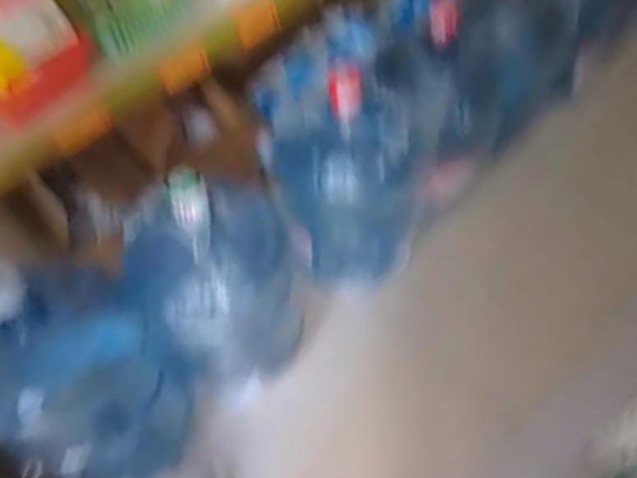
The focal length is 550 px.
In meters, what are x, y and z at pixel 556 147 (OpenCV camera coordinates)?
(0.889, -0.342, 2.045)

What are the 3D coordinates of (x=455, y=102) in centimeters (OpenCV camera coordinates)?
(25.9, -25.9, 104.3)

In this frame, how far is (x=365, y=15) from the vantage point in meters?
1.304

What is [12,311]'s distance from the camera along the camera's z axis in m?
0.707

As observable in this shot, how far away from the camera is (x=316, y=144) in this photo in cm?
97.6

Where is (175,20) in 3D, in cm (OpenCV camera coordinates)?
(-24.9, -38.0, 96.6)

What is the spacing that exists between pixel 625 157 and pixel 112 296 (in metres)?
1.863

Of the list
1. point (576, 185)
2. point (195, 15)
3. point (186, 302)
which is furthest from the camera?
point (576, 185)

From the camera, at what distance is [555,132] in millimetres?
2038

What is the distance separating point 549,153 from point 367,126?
1355 millimetres

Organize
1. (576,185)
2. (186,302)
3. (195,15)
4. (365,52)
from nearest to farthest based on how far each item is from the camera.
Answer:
(186,302), (195,15), (365,52), (576,185)

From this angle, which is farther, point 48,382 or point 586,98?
point 586,98

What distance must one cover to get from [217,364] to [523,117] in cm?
96.3

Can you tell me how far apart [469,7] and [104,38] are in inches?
30.44

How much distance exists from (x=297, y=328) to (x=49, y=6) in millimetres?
687

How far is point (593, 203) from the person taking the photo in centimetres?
193.0

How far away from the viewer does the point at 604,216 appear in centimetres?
190.5

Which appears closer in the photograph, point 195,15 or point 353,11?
point 195,15

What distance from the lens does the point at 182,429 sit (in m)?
1.010

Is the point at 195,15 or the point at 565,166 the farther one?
the point at 565,166

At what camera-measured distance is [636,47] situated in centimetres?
187.1

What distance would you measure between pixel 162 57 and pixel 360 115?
13.91 inches

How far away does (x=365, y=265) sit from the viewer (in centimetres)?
115.2
